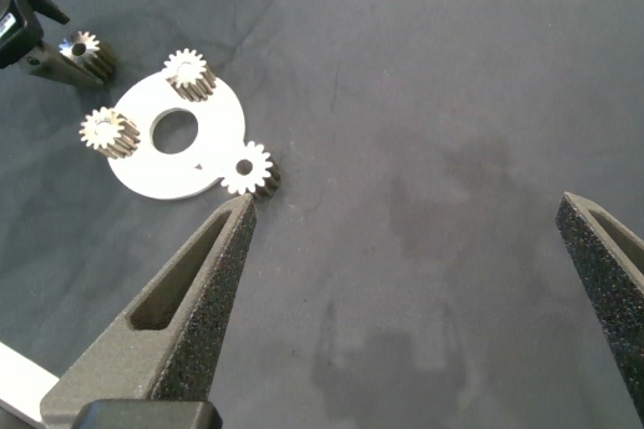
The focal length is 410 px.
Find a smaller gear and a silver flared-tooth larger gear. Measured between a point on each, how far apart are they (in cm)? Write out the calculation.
Smaller gear: at (110, 135), depth ≈ 37.2 cm
Silver flared-tooth larger gear: at (187, 70), depth ≈ 38.6 cm
Offset across the image ≈ 9.2 cm
Depth offset = 38.6 - 37.2 = 1.4 cm
Straight-line distance = √(offset across the image² + depth offset²) = √(9.2² + 1.4²) = 9.3 cm
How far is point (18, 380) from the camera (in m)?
0.36
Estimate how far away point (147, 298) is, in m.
0.08
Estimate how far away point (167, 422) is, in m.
0.06
